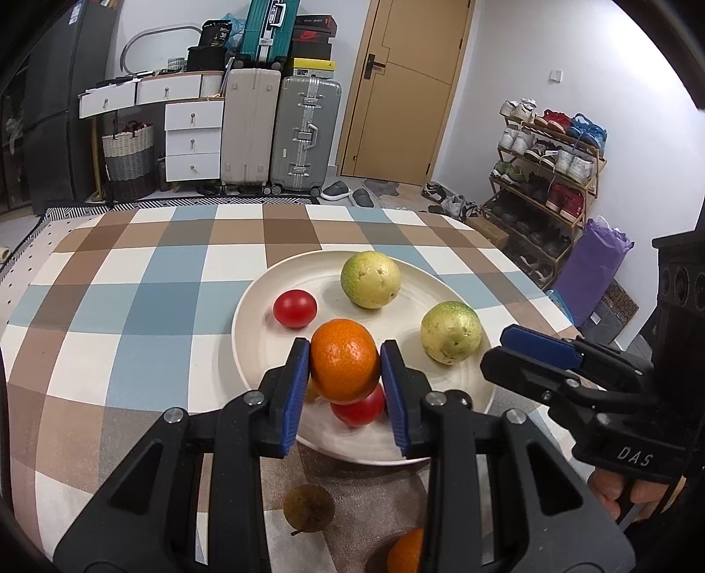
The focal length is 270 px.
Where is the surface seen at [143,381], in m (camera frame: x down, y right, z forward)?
(0.079, -0.151, 0.151)

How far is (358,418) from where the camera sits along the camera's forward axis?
14.8 centimetres

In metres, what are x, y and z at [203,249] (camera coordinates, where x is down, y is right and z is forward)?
(-0.032, -0.170, 0.294)

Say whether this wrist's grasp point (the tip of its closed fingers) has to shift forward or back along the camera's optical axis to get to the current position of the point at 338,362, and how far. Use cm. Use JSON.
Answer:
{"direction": "back", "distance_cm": 3.9}

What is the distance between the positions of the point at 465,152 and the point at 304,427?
3220 millimetres

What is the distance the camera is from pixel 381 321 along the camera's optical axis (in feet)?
0.82

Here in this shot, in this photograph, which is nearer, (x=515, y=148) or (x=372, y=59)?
(x=515, y=148)

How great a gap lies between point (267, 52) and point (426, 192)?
2223 millimetres

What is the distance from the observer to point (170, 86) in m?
1.24

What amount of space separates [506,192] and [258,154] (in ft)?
6.13

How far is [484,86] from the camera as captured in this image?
2131 mm

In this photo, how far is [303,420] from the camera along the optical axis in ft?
0.52

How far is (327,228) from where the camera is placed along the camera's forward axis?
1.276ft

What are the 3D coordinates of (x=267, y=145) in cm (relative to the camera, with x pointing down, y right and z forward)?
(-94.0, -55.4, 173.4)

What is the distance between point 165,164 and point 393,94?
237.5cm

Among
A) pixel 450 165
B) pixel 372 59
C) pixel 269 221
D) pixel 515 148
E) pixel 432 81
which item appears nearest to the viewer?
pixel 269 221

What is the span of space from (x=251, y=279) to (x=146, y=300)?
0.11 metres

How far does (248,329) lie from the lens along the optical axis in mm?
196

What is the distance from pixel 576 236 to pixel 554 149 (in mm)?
547

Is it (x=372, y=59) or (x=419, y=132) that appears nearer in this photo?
(x=372, y=59)

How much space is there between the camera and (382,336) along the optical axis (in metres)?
0.23

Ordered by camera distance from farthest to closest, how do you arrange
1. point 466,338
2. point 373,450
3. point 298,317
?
point 298,317 > point 466,338 > point 373,450

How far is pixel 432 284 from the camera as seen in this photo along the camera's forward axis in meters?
0.28

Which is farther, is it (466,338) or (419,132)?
(419,132)

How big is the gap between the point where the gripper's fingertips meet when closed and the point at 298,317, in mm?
88

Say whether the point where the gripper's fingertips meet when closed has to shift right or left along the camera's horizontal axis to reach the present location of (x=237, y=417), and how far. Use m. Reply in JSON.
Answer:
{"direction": "left", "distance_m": 0.026}

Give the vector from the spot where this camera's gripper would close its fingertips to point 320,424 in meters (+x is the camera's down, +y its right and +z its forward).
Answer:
(0.062, -0.016, 0.029)
